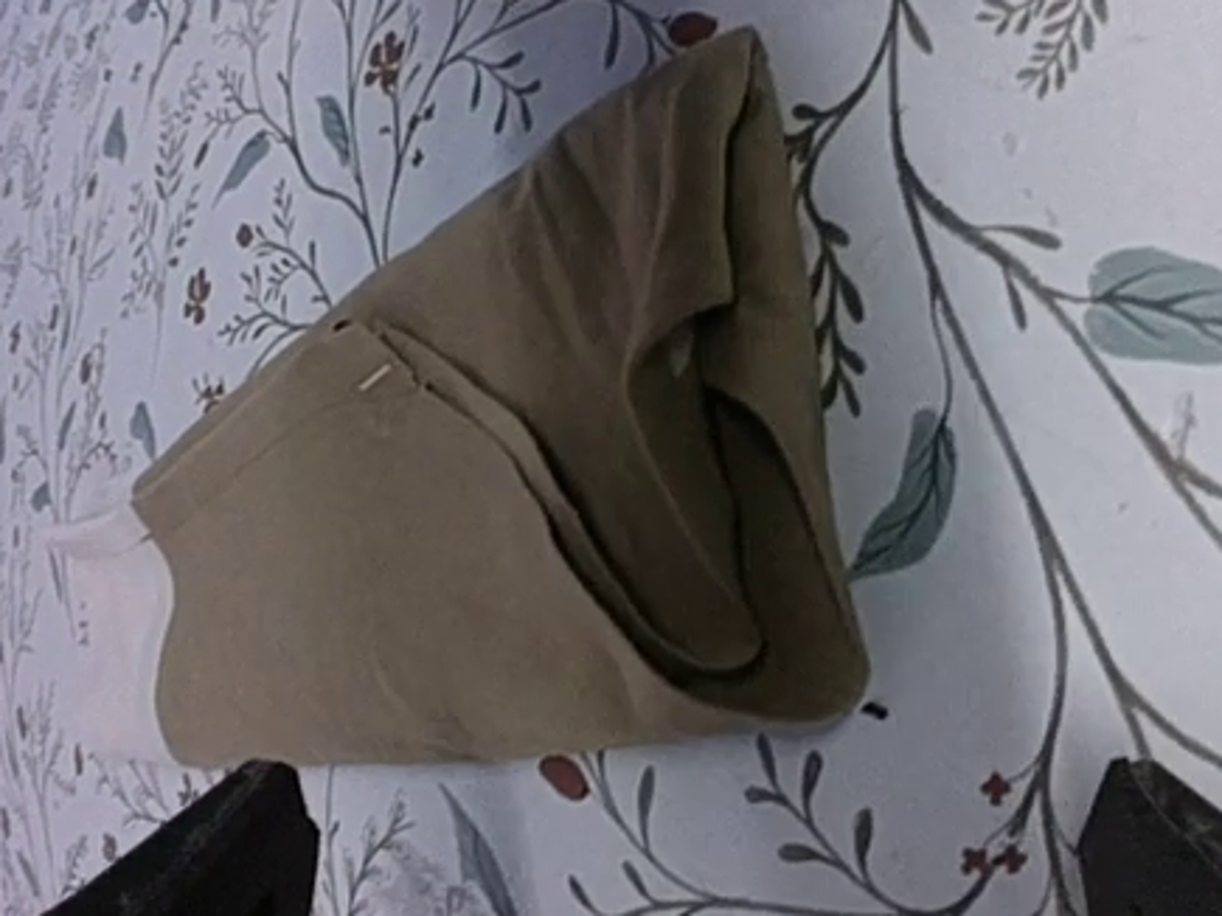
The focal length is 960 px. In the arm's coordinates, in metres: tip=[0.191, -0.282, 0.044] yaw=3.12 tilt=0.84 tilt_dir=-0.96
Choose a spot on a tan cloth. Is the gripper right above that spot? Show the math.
Tan cloth: at (509, 518)
Spot straight below the gripper: (855, 753)
Offset right in the image ~ -0.056 m
Offset up in the image ~ 0.035 m
Image right, in the arm's axes = (cos(yaw), sin(yaw)) = (cos(3.12), sin(3.12)) = (-1.000, 0.022)
Image up, in the arm's axes = (-sin(yaw), cos(yaw)) = (-0.022, -1.000)
Move = offset right * image right + offset up * image up = -0.056 * (-1.000, 0.022) + 0.035 * (-0.022, -1.000) = (0.055, -0.036) m
Goal = tip + move = (0.191, -0.282) + (0.055, -0.036) = (0.246, -0.318) m
Distance to move = sqrt(0.055**2 + (-0.036)**2) = 0.066 m
Lined up (within 0.02 m)? 0.066 >= 0.02, so no
